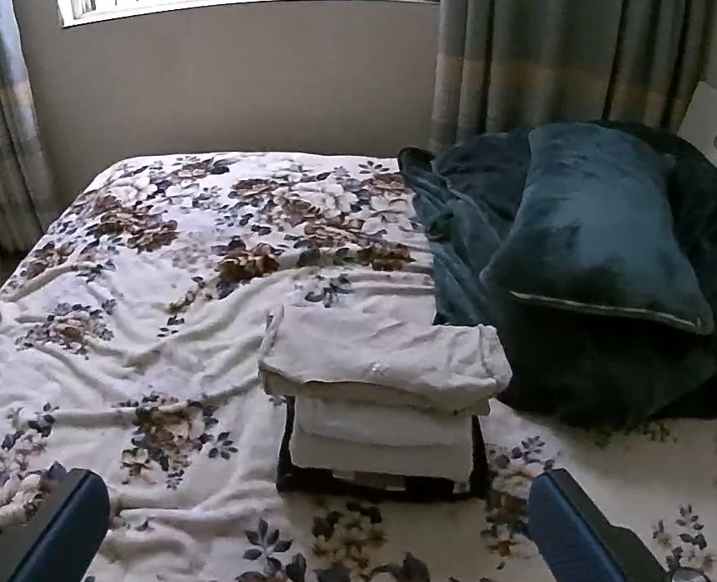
Prompt: How far is the surface at x=659, y=514 from where the picture was taken?
Response: 66.6 cm

Prompt: Who's closer to the camera, the surface at x=373, y=572 or the surface at x=670, y=414?
Response: the surface at x=373, y=572

Prompt: Is it the case that the surface at x=338, y=171 is closer to the camera than the surface at x=118, y=426?
Response: no

Prompt: Depth reading at the surface at x=300, y=303?
Response: 99.3 cm

Prompt: Find the depth of the surface at x=229, y=204.
Response: 129.1 cm

Prompt: Q: distance between the surface at x=659, y=514 and the surface at x=373, y=572?
Response: 47.1 cm

Prompt: If you measured straight from the surface at x=229, y=204 to the surface at x=300, y=303 with a ruler, what would you get?
Response: 44.5 cm

Prompt: So how far is the surface at x=670, y=414 from the surface at x=338, y=171?
Response: 104.3 cm

